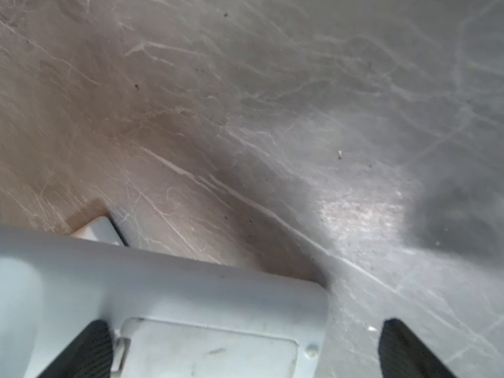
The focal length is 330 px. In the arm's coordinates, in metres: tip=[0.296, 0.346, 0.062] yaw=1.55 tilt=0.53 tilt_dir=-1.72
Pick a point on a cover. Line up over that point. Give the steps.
Cover: pixel (203, 365)
Where the gripper would land: (307, 239)
Offset right in the picture ≈ -0.017 m
Offset up in the picture ≈ -0.021 m
Picture right, in the arm's axes = (cos(yaw), sin(yaw)) = (cos(1.55), sin(1.55)) = (0.021, 1.000)
Picture up, in the arm's axes = (-sin(yaw), cos(yaw)) = (-1.000, 0.021)
Move = offset right × picture right + offset up × picture up = -0.017 × (0.021, 1.000) + (-0.021) × (-1.000, 0.021) = (0.021, -0.017) m
Target = tip + move = (0.296, 0.346) + (0.021, -0.017) = (0.317, 0.329) m
Length of the move = √(0.021² + (-0.017)²) = 0.027 m
Lined up before moving (within 0.02 m)? 0.027 ≥ 0.02, so no
